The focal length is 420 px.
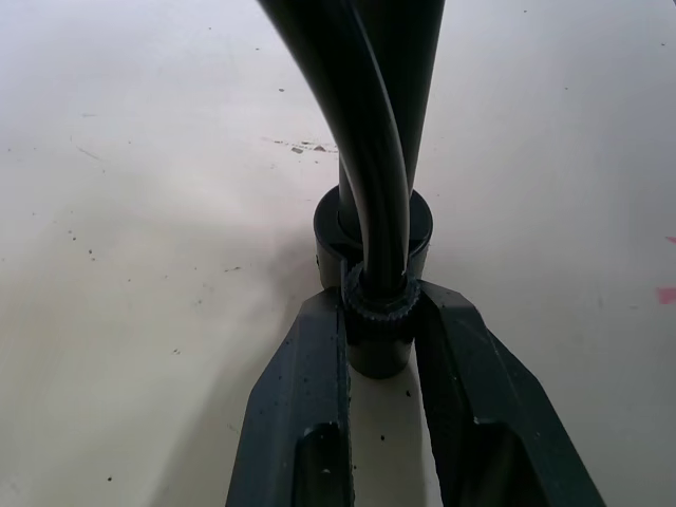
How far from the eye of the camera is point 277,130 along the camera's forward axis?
144mm

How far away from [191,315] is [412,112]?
0.246ft

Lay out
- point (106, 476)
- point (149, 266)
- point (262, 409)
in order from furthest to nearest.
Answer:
point (149, 266) > point (106, 476) > point (262, 409)

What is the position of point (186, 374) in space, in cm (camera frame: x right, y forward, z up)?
(-3.6, 9.8, -2.9)

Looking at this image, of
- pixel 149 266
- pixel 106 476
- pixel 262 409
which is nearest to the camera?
pixel 262 409

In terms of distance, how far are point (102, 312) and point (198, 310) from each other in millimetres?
25

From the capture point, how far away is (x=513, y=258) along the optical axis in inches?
4.47

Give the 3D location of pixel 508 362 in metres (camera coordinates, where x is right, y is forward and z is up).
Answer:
(0.028, 0.067, -0.018)

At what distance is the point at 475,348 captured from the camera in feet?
0.23

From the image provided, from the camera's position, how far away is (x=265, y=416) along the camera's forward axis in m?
0.06

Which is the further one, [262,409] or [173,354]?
[173,354]

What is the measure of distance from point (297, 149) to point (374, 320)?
0.259 feet

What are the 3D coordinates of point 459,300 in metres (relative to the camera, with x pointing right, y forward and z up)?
(0.023, 0.080, -0.009)

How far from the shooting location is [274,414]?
60 mm

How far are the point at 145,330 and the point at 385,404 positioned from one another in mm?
63

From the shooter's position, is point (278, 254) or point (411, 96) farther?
point (278, 254)

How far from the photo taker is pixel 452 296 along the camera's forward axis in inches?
3.18

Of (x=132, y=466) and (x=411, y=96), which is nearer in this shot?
(x=411, y=96)

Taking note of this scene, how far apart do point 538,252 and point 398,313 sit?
5.8 cm

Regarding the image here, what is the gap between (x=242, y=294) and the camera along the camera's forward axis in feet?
0.36

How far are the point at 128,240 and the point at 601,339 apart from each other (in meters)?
0.13

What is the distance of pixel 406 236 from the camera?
0.07 meters

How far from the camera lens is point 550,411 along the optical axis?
0.203 ft
